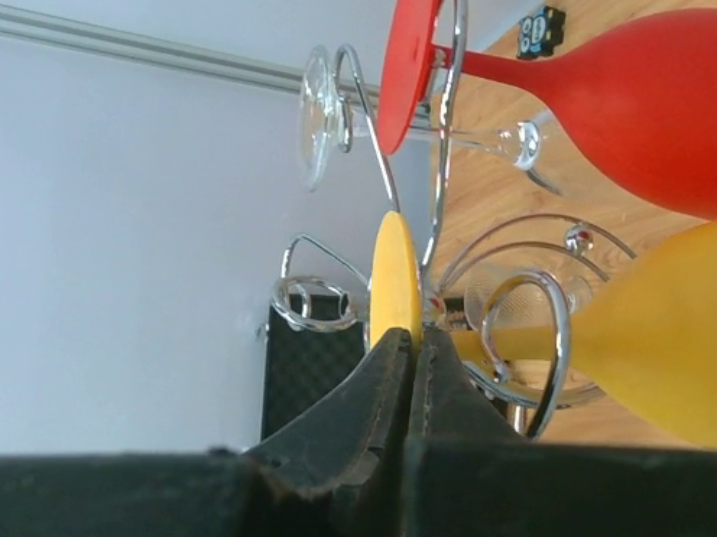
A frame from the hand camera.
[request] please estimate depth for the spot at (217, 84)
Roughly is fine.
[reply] roughly 97cm
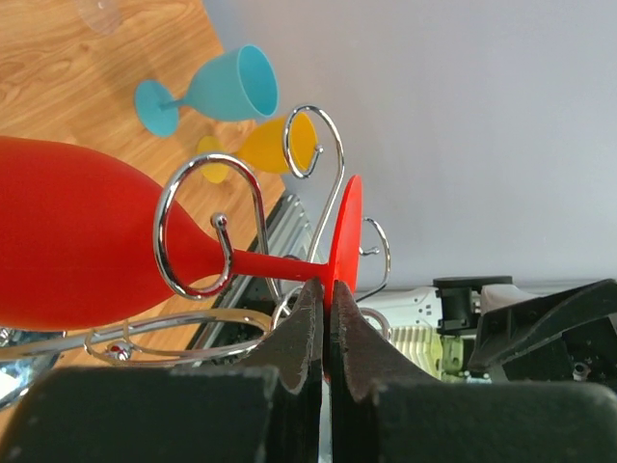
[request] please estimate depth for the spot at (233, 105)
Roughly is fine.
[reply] roughly 49cm
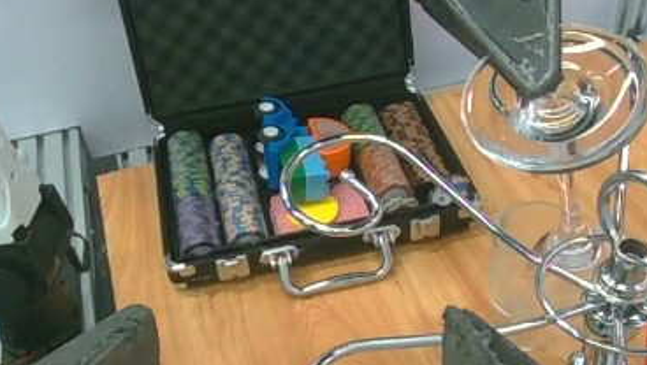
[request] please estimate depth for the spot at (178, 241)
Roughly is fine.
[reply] roughly 70cm
